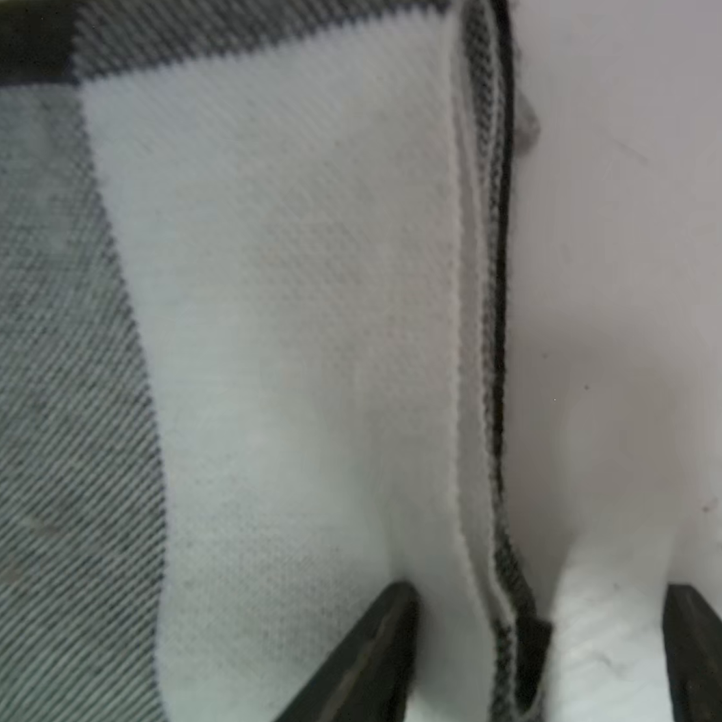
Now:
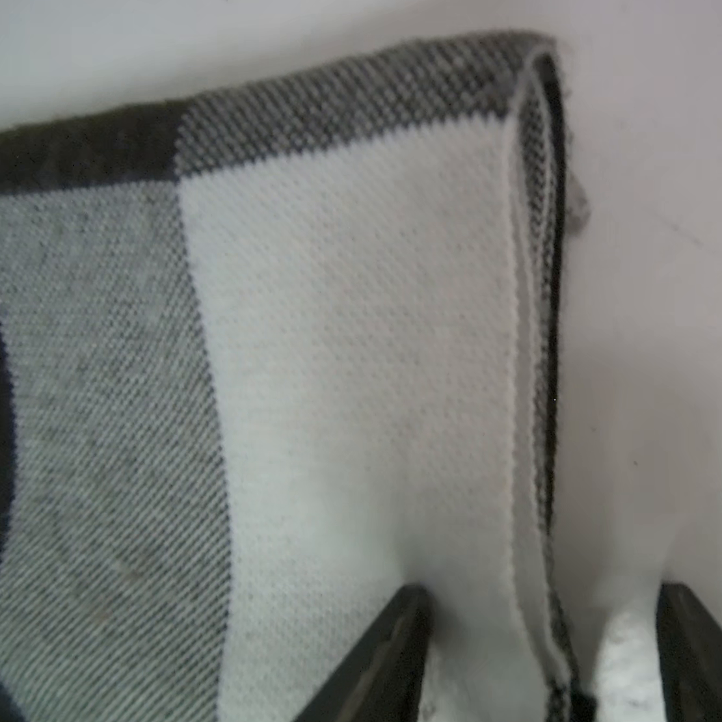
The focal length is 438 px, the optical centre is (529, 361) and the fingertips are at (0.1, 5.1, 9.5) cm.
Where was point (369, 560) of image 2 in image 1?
[323, 497]
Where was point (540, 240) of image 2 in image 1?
[487, 160]
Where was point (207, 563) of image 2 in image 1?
[138, 512]
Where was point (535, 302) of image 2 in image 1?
[482, 218]
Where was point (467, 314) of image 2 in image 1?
[409, 227]
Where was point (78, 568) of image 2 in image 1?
out of view
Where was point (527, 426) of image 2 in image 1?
[474, 344]
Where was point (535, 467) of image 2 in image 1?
[484, 386]
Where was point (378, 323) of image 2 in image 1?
[314, 242]
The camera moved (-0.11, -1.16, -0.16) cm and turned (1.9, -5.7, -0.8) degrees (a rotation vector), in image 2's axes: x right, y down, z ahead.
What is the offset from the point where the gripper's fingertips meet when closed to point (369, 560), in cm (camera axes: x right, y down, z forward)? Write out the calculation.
In image 1: (323, 497)
Lens distortion: small, but non-square pixels can throw off triangulation
Estimated depth ≈ 9.3 cm
Right of the camera ≈ -3.4 cm
Down from the camera ≈ 3.9 cm
Offset = (right, down, depth) − fingertips = (-3.4, 3.9, 9.3) − (0.1, 5.1, 9.5) = (-3.5, -1.2, -0.2) cm
Between the fingers? maybe
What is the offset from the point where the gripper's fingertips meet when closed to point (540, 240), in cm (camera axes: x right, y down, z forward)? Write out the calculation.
In image 1: (487, 160)
Lens distortion: small
Without the rotation = (487, 160) rotated by (-1.9, 5.7, 0.8) degrees = (534, 178)
Disparity in y = 178 − 240 = -62 px
Pixels from centre = 178 − 361 = -183 px
Depth = (focal length × move down − pixels from centre × move ahead) / disparity = (438 × (-1.16) − (-183) × (-0.16)) / (-62) = (-508.08 − 29.28) / (-62) = -537.36 / (-62) = 8.7 cm
Right of the camera ≈ 0.2 cm
Down from the camera ≈ -2.2 cm
Offset = (right, down, depth) − fingertips = (0.2, -2.2, 8.7) − (0.1, 5.1, 9.5) = (0.1, -7.3, -0.8) cm
Between the fingers? no
